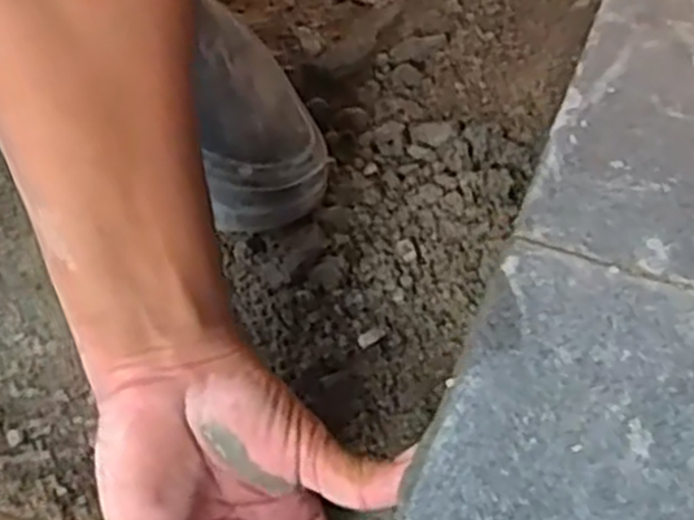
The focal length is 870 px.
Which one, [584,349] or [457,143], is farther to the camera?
[457,143]

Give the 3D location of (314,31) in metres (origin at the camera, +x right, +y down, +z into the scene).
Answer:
(-0.017, -0.139, 0.537)

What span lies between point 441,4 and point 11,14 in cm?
33.1

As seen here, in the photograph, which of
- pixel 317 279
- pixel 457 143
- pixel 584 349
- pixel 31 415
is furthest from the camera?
pixel 457 143

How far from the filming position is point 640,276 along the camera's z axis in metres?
0.335

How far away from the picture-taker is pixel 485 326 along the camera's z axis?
328 mm

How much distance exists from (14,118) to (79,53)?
33 mm

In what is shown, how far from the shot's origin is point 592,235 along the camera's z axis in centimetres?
34.8

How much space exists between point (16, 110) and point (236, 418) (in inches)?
5.23

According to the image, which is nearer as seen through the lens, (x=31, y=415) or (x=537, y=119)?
(x=31, y=415)

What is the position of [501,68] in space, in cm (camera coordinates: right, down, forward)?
(10.2, -12.5, 55.7)

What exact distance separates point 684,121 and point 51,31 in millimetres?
261

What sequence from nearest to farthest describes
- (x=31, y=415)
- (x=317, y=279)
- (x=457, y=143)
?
(x=31, y=415) → (x=317, y=279) → (x=457, y=143)

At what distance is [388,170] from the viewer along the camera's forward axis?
0.505 metres

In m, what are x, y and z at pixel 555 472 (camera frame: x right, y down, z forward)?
(0.072, 0.073, 0.292)

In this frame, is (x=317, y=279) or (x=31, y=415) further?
(x=317, y=279)

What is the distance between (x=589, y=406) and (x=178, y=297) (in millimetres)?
158

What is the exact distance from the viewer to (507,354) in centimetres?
31.9

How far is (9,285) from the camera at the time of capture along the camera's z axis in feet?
1.452

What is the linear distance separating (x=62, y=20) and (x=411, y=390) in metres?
0.235

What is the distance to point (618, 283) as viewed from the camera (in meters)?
0.334

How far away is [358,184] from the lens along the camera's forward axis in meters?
0.488

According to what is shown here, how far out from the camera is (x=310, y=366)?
434 mm
